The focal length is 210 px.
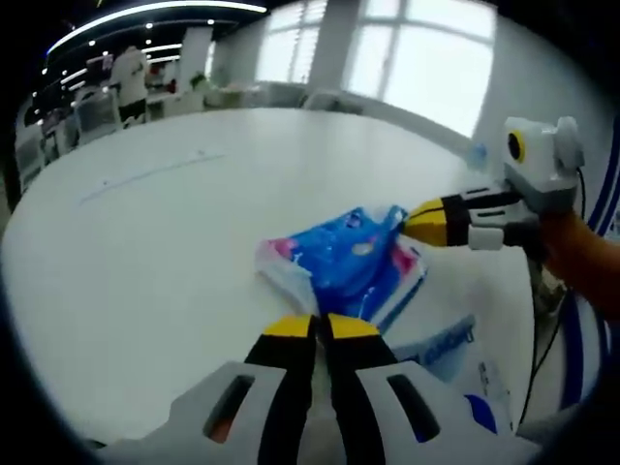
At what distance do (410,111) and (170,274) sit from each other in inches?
94.56

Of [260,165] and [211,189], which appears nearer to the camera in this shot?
[211,189]

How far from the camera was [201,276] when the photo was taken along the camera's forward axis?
140mm

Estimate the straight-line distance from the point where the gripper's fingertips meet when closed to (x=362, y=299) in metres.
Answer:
0.034

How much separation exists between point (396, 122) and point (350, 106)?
605 mm

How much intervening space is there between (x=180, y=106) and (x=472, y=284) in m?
3.133

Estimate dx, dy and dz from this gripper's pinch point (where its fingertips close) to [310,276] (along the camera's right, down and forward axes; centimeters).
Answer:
(-0.2, -1.9, 0.4)

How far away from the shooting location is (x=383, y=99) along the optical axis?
1970 millimetres

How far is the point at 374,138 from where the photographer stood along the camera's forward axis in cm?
69.8

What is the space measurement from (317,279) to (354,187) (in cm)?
21.5

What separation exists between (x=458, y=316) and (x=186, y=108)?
3.159m

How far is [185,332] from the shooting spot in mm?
102

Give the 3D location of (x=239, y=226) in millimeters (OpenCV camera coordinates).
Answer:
(-78, -1, 195)

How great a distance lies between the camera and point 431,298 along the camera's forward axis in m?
0.164

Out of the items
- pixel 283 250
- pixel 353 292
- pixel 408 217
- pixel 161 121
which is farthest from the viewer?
pixel 161 121

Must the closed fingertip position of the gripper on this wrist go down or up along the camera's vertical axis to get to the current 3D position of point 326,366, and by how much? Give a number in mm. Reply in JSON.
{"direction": "down", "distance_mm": 37}

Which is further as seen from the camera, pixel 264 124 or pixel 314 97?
pixel 314 97

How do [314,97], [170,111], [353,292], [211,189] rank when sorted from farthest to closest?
[170,111], [314,97], [211,189], [353,292]

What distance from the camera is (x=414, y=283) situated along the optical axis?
0.168 meters

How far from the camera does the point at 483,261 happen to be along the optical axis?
22.8cm

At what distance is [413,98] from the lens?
68.19 inches

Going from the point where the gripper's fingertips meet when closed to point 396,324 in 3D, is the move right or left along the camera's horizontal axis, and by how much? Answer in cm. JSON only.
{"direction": "right", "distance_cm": 6.4}

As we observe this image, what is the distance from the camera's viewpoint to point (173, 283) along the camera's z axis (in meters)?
0.128

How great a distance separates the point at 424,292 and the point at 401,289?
0.035 meters

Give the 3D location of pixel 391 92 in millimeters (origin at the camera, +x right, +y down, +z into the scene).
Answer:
(841, -1531, 1866)

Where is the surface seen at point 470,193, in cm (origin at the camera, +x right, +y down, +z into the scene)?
(15.1, -3.4, 16.1)

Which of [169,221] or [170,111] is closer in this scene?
[169,221]
